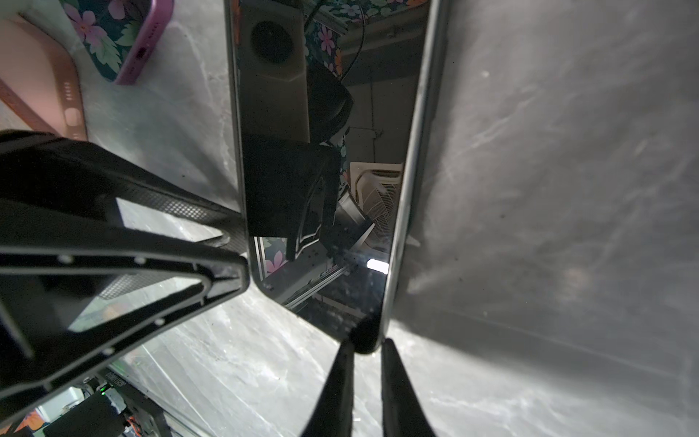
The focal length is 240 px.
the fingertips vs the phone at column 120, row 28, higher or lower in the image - lower
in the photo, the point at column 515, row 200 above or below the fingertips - above
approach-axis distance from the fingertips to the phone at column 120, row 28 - 7.4 cm
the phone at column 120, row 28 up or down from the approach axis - up
